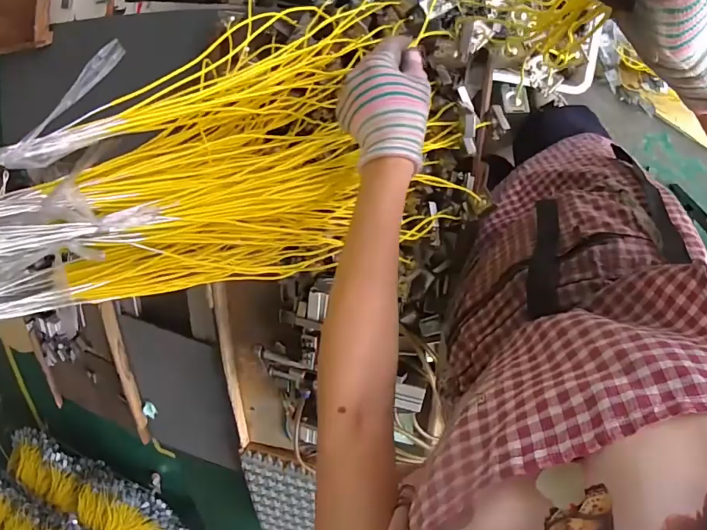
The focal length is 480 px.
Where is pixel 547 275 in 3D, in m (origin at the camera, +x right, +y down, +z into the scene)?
(0.174, 0.010, 0.408)

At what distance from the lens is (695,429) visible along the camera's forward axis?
0.540 ft

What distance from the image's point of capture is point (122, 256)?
401mm

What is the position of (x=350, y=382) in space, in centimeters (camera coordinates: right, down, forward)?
(-0.4, 9.1, 36.6)

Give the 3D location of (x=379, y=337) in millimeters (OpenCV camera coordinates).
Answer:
(21, 59, 389)

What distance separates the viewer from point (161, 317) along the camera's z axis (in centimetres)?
96.3

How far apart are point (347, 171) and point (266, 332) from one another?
441mm

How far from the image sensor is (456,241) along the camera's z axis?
2.129ft

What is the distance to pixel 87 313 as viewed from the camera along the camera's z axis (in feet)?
3.471

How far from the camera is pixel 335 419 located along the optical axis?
1.165 feet

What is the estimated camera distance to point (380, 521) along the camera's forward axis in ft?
0.947

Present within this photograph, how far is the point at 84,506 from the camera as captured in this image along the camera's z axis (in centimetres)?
271.1

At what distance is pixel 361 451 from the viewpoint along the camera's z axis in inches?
13.27
